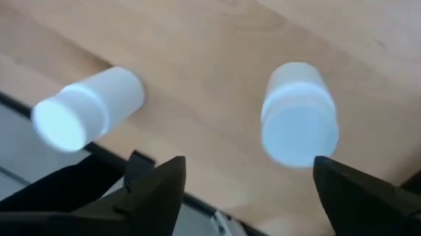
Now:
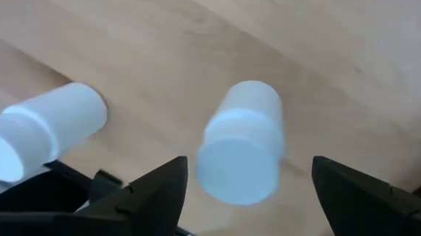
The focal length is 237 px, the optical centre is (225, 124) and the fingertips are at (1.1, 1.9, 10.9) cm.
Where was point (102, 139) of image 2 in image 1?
[137, 121]
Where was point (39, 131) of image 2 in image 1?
[96, 107]
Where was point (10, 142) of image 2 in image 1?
[75, 114]
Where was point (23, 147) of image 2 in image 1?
[86, 119]
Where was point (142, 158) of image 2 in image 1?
[177, 138]
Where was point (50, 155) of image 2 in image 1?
[103, 129]
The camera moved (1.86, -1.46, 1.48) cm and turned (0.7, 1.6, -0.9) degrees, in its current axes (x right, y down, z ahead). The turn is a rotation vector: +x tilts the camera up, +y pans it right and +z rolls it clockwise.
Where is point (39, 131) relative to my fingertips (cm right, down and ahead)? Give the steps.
In image 1: (96, 107)
Lens distortion: small
Without the rotation = (96, 107) rotated by (-0.7, -1.6, 0.9) degrees = (88, 108)
Parallax in x = 88 - 39 = 49 px
Pixels from centre = 88 - 225 = -137 px
Depth = (focal length × move right - pixels from centre × move ahead) / parallax = (237 × 1.86 - (-137) × 1.48) / 49 = (440.82 - (-202.76)) / 49 = 643.58 / 49 = 13.1 cm
Right of the camera = (x - centre x) × depth / focal length = (39 - 225) × 13.1 / 237 = -10.3 cm
Down from the camera = (y - centre y) × depth / focal length = (131 - 124) × 13.1 / 237 = 0.4 cm
From the fingertips = (right, down, depth) - fingertips = (-10.3, 0.4, 13.1) - (1.1, 1.9, 10.9) = (-11.4, -1.5, 2.2) cm
Would closing now pinch that exact spot? no
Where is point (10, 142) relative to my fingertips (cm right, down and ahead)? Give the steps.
In image 1: (75, 114)
Lens distortion: small
Without the rotation = (75, 114) rotated by (-0.7, -1.6, 0.9) degrees = (66, 114)
Parallax in x = 66 - 10 = 56 px
Pixels from centre = 66 - 225 = -159 px
Depth = (focal length × move right - pixels from centre × move ahead) / parallax = (237 × 1.86 - (-159) × 1.48) / 56 = (440.82 - (-235.32)) / 56 = 676.14 / 56 = 12.1 cm
Right of the camera = (x - centre x) × depth / focal length = (10 - 225) × 12.1 / 237 = -11.0 cm
Down from the camera = (y - centre y) × depth / focal length = (142 - 124) × 12.1 / 237 = 0.9 cm
From the fingertips = (right, down, depth) - fingertips = (-11.0, 0.9, 12.1) - (1.1, 1.9, 10.9) = (-12.1, -1.0, 1.2) cm
Would closing now pinch that exact spot? no
